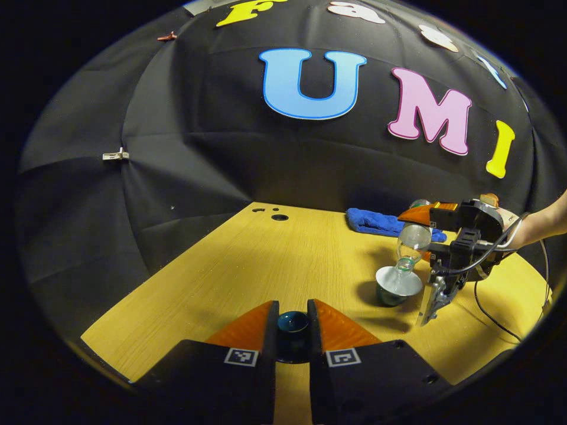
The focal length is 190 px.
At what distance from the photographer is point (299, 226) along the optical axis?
1.802 ft

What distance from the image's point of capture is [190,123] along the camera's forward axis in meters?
0.559

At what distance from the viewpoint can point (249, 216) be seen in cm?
60.2

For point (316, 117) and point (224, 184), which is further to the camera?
point (224, 184)

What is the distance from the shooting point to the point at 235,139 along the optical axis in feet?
1.903

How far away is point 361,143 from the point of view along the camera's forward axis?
520 mm

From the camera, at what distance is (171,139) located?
553 mm

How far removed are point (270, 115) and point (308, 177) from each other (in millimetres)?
269

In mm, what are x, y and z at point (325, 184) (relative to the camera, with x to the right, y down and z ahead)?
(144, -109, 621)

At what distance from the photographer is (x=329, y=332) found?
73 millimetres

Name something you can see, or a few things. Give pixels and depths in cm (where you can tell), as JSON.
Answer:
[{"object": "wooden table", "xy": [265, 265], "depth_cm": 34.5}, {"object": "clear water bottle", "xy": [413, 239]}, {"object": "black cable", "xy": [489, 316]}, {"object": "dark blue teacup lid", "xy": [292, 323], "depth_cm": 9.1}, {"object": "blue cloth", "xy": [374, 222], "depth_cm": 54.0}]

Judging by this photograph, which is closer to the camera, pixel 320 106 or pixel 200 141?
pixel 320 106

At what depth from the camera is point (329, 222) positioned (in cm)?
59.2

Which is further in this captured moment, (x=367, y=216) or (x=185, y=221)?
(x=185, y=221)

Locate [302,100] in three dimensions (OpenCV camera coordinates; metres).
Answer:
(0.056, -0.389, 0.476)

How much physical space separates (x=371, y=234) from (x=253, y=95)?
62.3 centimetres

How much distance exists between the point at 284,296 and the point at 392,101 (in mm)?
672

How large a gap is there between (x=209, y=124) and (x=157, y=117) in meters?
0.220
